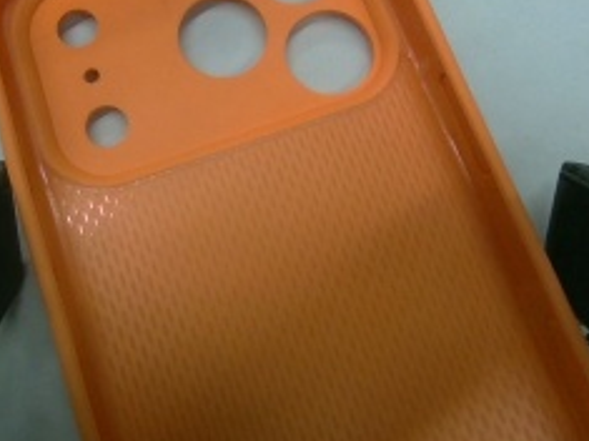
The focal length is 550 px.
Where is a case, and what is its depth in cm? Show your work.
Pixel: (297, 261)
Edges: (39, 270), (492, 141)
Size in the image = √((492 − 39)² + (270 − 141)²) = 471 px
Actual size ≈ 7.8 cm
Distance = focal length × actual size ÷ size in the image = 550 × 7.8 ÷ 471 = 9.1 cm
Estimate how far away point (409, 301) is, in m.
0.093
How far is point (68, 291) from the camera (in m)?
0.091
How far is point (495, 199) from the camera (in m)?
0.093
